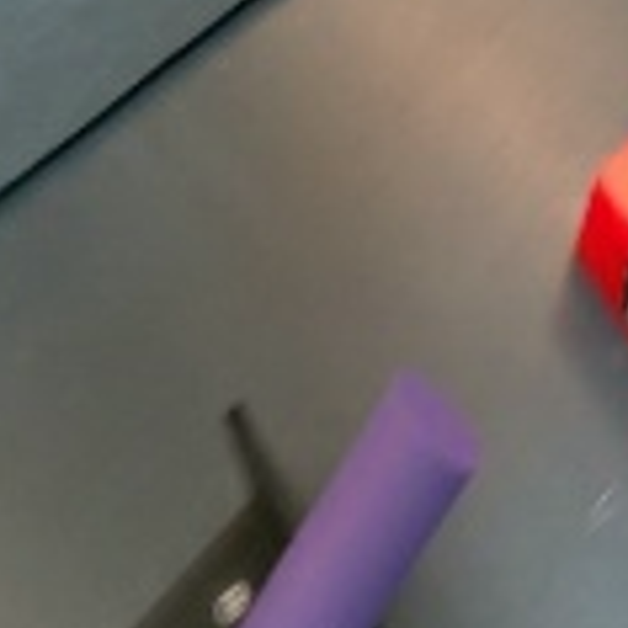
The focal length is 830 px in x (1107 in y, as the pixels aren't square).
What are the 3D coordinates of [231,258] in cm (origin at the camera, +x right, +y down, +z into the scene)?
(-3.7, -2.0, 39.6)

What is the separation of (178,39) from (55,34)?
58 mm

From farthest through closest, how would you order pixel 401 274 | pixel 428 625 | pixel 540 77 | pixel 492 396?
pixel 540 77
pixel 401 274
pixel 492 396
pixel 428 625

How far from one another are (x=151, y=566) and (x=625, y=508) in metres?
0.195

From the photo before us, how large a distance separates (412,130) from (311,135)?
5.1 centimetres

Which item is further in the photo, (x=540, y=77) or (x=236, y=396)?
(x=540, y=77)

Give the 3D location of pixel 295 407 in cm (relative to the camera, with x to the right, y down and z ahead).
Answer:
(-0.7, 3.0, 36.8)

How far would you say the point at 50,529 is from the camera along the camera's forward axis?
1.180ft

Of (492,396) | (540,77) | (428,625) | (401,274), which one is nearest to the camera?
(428,625)

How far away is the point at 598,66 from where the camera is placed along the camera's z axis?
417 millimetres

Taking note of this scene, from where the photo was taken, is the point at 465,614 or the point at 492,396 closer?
the point at 465,614

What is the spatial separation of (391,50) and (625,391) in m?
0.178

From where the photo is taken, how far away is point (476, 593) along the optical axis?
1.098ft

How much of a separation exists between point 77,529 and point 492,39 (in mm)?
267

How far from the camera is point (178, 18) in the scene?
0.428m

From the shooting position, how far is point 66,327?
1.280 ft

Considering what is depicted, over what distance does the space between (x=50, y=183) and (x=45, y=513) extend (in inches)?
4.82

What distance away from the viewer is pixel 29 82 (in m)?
0.407

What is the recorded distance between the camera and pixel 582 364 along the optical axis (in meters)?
0.363

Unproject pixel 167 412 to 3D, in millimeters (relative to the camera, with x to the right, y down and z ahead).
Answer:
(-62, 31, 372)

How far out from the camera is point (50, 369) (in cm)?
38.4

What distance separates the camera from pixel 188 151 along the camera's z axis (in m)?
0.418
